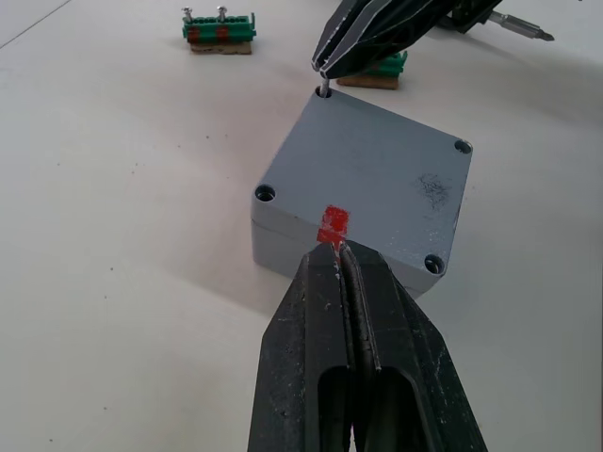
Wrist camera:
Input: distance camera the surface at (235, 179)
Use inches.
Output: I'd say 8.2 inches.
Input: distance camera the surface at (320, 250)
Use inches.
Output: I'd say 3.4 inches.
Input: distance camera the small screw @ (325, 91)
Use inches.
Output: I'd say 6.7 inches.
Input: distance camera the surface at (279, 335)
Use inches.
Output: I'd say 2.6 inches.
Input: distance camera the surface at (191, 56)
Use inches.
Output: I'd say 10.1 inches.
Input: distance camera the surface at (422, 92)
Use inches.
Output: I'd say 10.5 inches.
